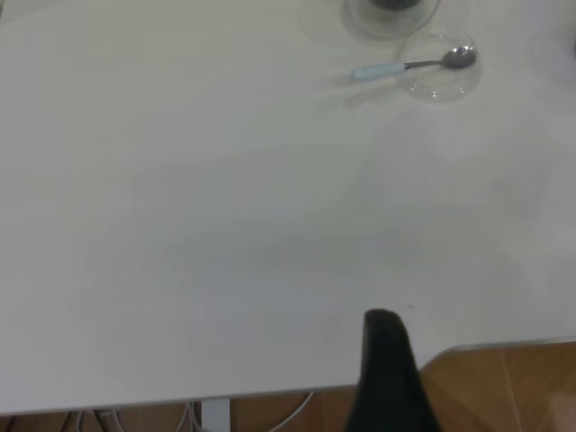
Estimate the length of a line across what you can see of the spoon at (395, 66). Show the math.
Actual size ≈ 13.2 cm
Endpoints: (351, 73), (476, 55)
Size in the image = √((476 − 351)² + (73 − 55)²) = 126 px
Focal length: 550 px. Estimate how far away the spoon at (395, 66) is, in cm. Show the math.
Depth = focal length × actual size / size in the image = 550 × 13.2 / 126 = 57.6 cm
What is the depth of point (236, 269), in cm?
49.8
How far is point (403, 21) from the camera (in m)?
0.607
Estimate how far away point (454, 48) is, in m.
0.588
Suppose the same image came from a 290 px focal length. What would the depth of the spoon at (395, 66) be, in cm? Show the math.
Depth = focal length × actual size / size in the image = 290 × 13.2 / 126 = 30.4 cm
